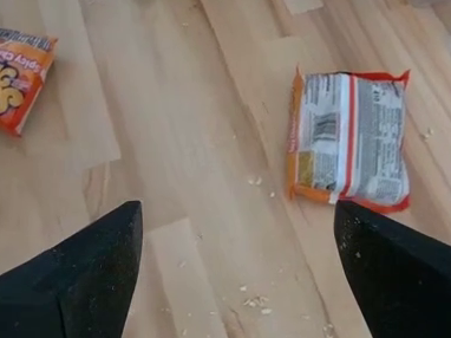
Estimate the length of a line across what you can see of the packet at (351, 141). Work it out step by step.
True size ≈ 10.6 cm
Edges: (288, 141), (403, 141)
Size in the image = 403 − 288 = 115 px
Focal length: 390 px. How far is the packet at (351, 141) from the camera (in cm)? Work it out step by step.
Distance from the camera = focal length × true size / size in the image = 390 × 10.6 / 115 = 35.9 cm
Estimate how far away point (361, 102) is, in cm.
36.9
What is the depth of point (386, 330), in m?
0.082
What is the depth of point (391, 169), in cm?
35.0
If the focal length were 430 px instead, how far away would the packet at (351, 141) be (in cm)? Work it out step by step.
Distance from the camera = focal length × true size / size in the image = 430 × 10.6 / 115 = 39.6 cm
